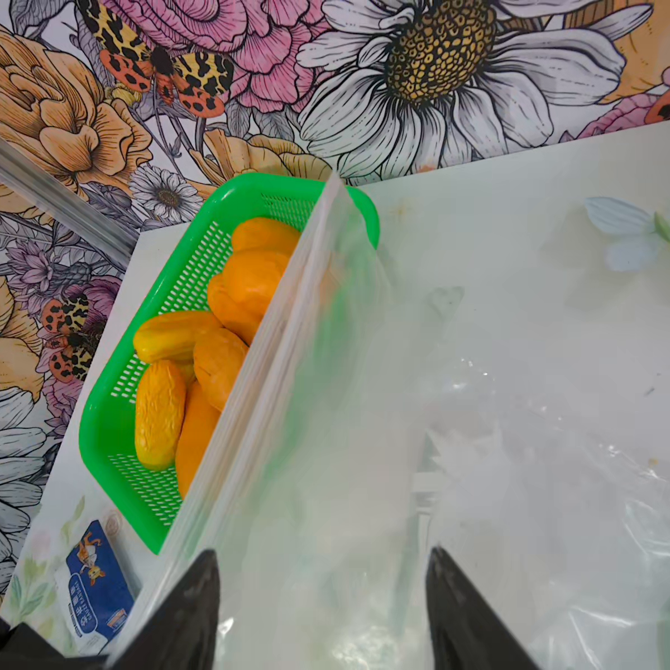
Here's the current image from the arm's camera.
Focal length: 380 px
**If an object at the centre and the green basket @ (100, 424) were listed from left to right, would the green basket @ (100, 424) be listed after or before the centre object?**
before

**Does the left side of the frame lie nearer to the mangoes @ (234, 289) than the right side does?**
yes

